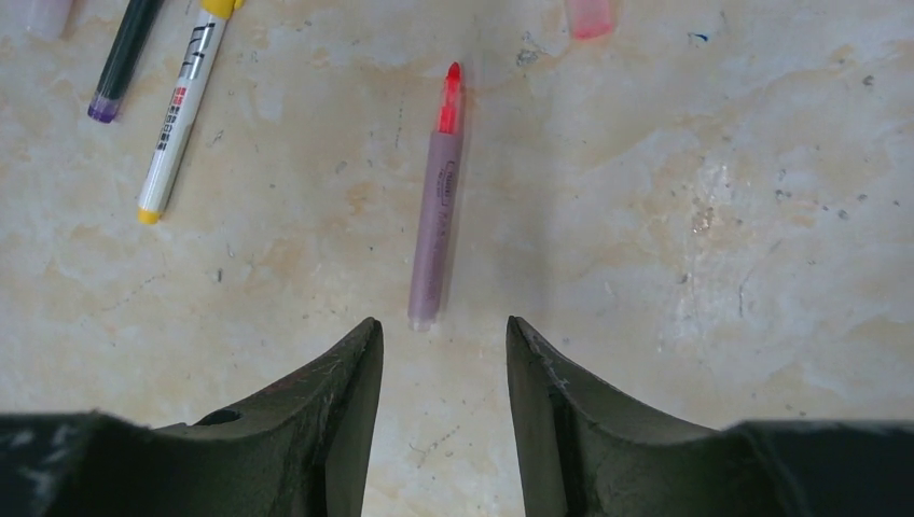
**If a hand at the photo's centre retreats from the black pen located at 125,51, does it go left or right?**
right

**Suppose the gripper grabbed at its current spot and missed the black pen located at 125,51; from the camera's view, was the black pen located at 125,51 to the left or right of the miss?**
left

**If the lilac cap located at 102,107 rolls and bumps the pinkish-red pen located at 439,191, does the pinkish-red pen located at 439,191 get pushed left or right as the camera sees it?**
right

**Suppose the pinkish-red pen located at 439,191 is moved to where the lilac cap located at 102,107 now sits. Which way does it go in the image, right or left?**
left

